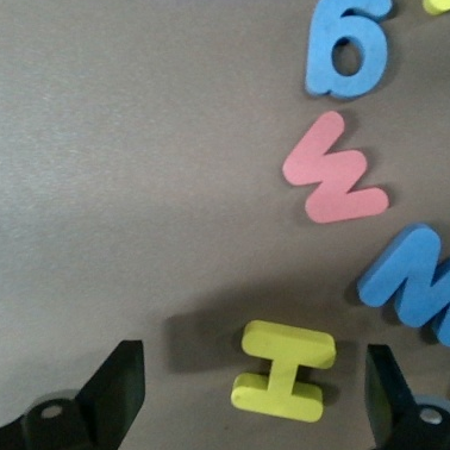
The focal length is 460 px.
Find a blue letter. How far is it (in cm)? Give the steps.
Location: (349, 12)
Opposite edges: (310, 38), (386, 44)
Apparent size = sqrt((386 - 310)^2 + (44 - 38)^2) = 76 px
Actual size: about 2.3 cm
Depth = focal length * actual size / apparent size = 460 * 2.3 / 76 = 13.9 cm
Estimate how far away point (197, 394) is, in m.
0.164
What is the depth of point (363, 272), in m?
0.155
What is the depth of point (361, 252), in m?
0.154
